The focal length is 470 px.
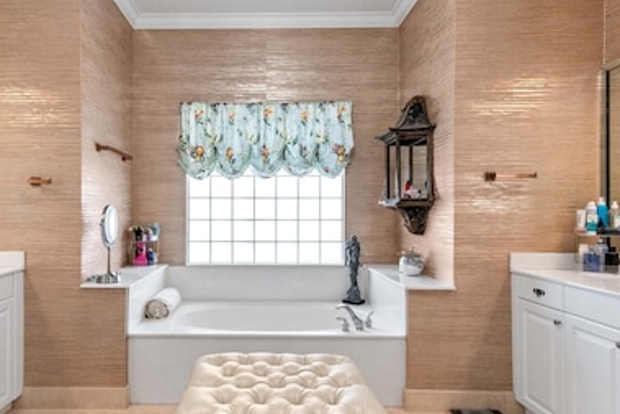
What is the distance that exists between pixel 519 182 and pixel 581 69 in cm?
77

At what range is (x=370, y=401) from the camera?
73.6 inches

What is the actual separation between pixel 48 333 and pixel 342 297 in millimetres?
2282

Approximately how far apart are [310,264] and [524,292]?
5.60 feet

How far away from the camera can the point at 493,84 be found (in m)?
3.05

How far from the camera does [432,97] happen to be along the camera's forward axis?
3.41 metres

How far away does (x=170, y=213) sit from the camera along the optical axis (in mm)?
3969

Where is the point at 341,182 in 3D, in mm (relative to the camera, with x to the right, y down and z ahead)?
(249, -213, 4216)

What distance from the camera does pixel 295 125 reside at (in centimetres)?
405

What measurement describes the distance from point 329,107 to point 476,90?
1.34m

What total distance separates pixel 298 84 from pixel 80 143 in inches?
76.3

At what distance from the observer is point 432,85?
134 inches

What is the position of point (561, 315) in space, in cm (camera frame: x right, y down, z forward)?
(126, 55, 257)

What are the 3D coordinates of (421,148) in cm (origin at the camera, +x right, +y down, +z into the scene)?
(78, -42, 356)

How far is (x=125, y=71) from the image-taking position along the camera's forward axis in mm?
3713

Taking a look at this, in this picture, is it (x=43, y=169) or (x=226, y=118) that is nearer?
(x=43, y=169)

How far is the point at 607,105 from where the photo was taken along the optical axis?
10.1 ft

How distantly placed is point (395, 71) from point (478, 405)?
8.65 feet

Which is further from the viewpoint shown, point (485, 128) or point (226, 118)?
point (226, 118)

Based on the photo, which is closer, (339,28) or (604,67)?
(604,67)

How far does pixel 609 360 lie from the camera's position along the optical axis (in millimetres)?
2228
